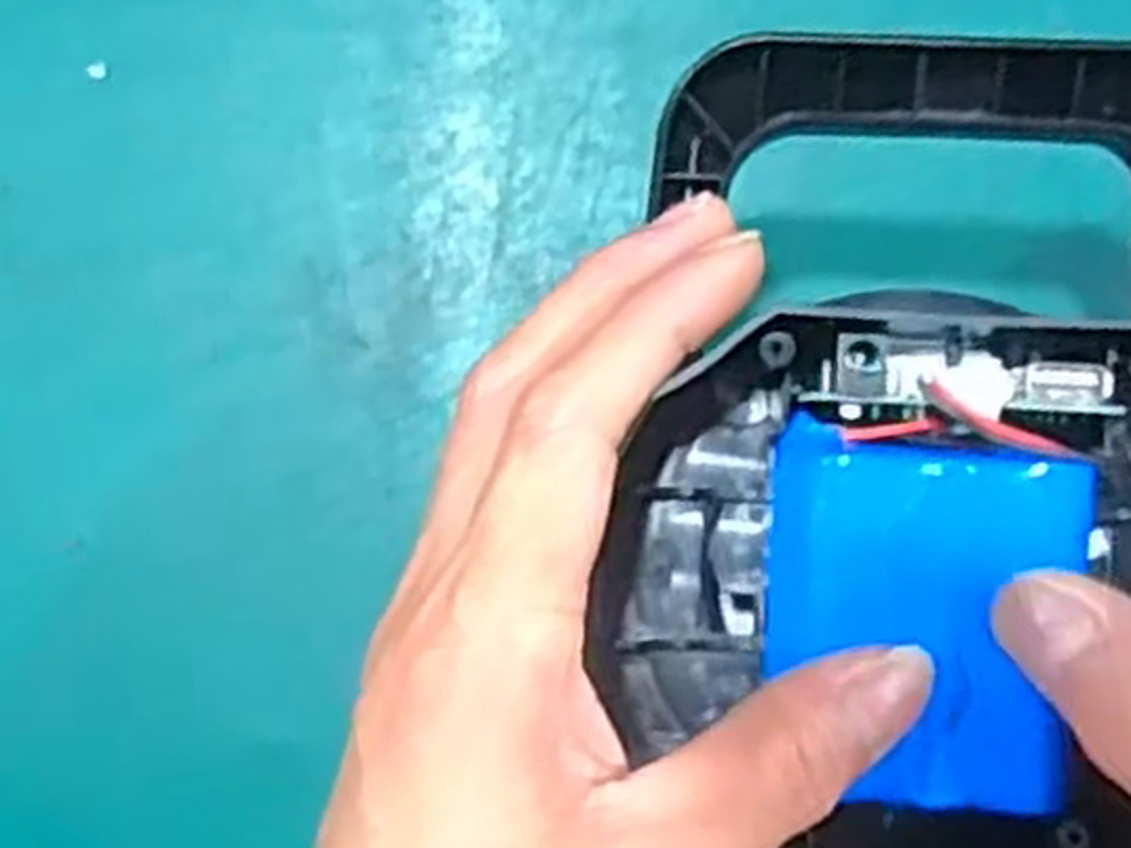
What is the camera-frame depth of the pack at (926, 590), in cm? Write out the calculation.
Opposite edges: (929, 437), (929, 814)
Physical span across the view ≈ 7.0 cm
Span in pixels = 814 - 437 = 377 px
Focal length ≈ 1460 px
Distance = focal length × physical span / span in pixels = 1460 × 7.0 / 377 = 27.1 cm
